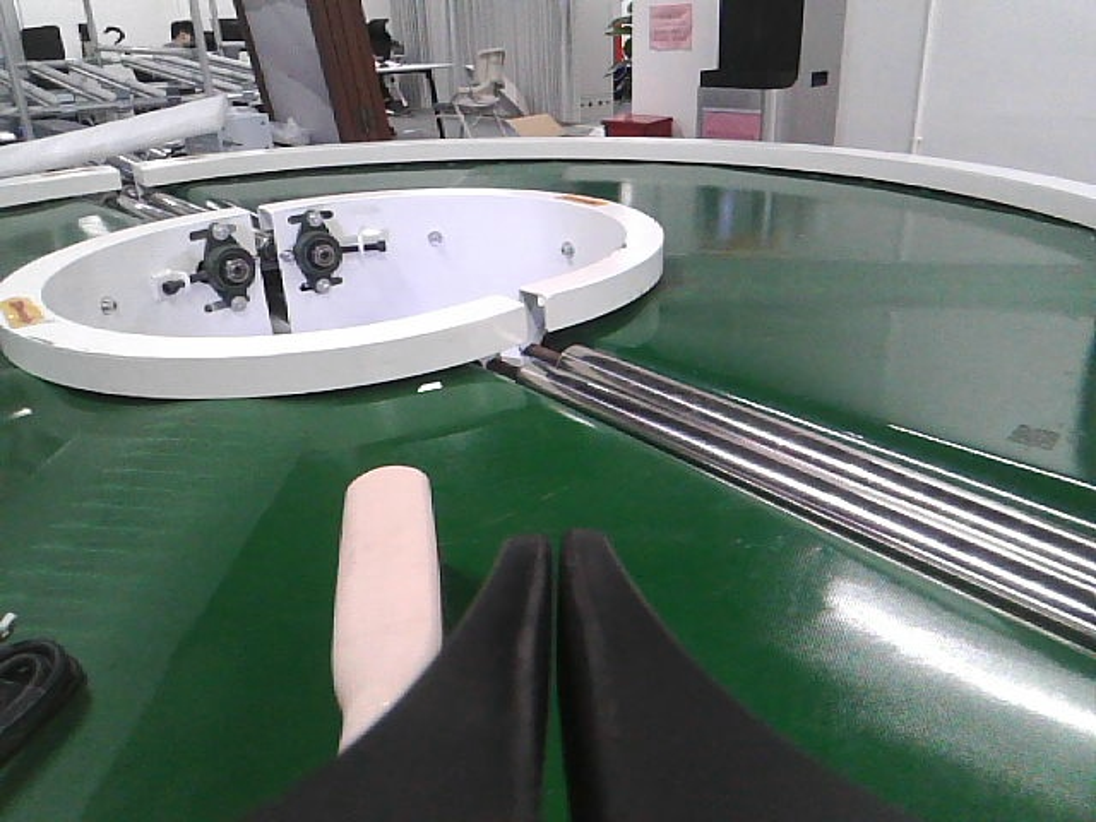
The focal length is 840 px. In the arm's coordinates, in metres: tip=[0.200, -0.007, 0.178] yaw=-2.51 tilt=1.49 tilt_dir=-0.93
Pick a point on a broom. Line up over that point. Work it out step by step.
Broom: pixel (386, 581)
Going straight down, the gripper lands: below the picture
Error right in the picture: about -0.061 m
Error up in the picture: about 0.151 m
Picture right, in the arm's axes = (cos(yaw), sin(yaw)) = (cos(-2.51), sin(-2.51)) = (-0.807, -0.590)
Picture up, in the arm's axes = (-sin(yaw), cos(yaw)) = (0.590, -0.807)
Move = error right * picture right + error up * picture up = -0.061 * (-0.807, -0.590) + 0.151 * (0.590, -0.807) = (0.138, -0.086) m
New position = tip + move = (0.200, -0.007) + (0.138, -0.086) = (0.338, -0.093) m
Distance to move = sqrt(0.138^2 + (-0.086)^2) = 0.163 m
Already lined up (within 0.02 m)? 0.163 >= 0.02, so no
